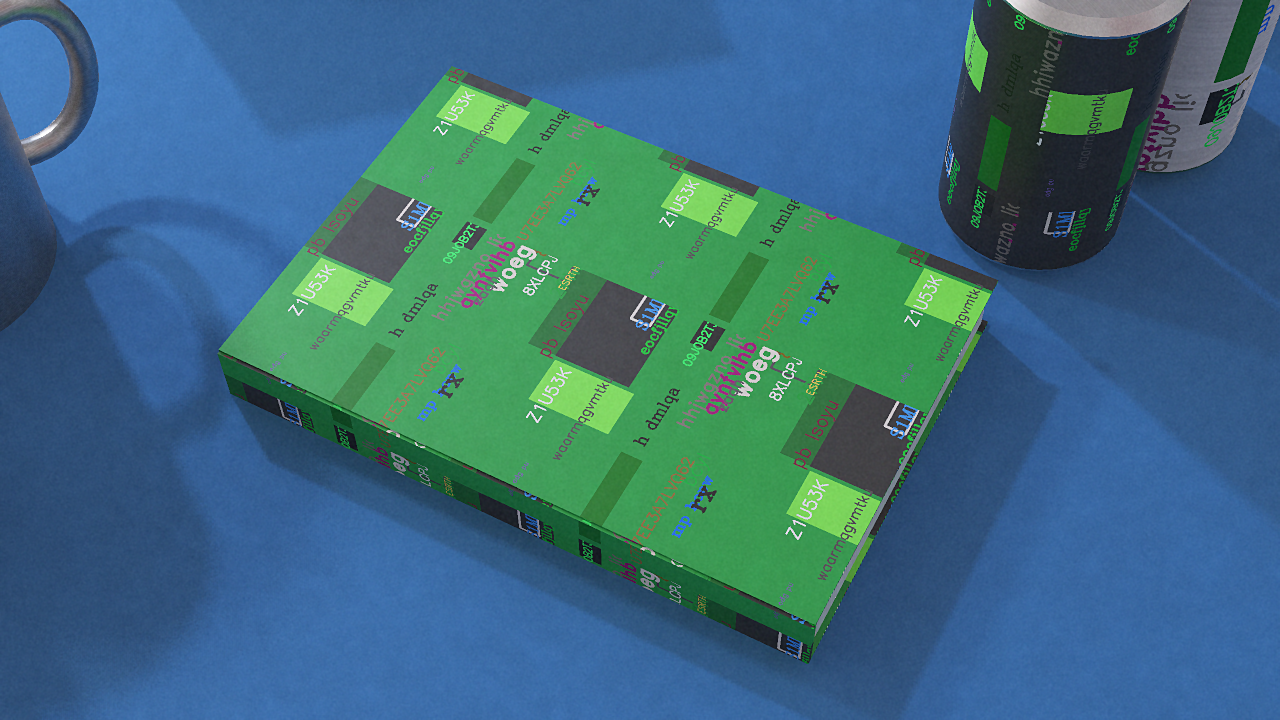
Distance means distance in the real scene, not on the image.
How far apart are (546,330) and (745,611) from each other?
118 mm

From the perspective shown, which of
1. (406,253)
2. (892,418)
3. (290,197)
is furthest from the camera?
(290,197)

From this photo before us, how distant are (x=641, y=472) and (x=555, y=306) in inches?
2.82

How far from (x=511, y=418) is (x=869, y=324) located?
12.3 centimetres

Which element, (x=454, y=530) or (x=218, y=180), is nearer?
(x=454, y=530)

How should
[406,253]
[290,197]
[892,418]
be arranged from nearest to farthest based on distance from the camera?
[892,418], [406,253], [290,197]

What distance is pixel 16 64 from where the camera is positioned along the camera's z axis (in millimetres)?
716

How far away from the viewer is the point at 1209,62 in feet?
2.061

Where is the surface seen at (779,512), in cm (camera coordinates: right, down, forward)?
(4.3, 4.7, 56.7)

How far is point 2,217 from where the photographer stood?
0.613 m

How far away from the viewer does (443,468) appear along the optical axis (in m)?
0.586

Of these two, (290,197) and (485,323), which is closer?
(485,323)

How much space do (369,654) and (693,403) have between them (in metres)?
0.129

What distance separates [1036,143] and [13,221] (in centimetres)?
34.3

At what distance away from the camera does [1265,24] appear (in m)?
0.624

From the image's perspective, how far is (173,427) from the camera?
0.616 m

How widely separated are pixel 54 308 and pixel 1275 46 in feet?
1.551

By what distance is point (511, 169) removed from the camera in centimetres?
65.0

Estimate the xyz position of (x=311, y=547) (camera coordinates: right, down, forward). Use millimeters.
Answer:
(-105, 60, 588)

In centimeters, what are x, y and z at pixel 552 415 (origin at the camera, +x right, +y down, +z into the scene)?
(-2.8, 1.8, 58.8)

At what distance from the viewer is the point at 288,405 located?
60.8 centimetres

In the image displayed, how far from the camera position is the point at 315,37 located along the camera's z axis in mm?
723
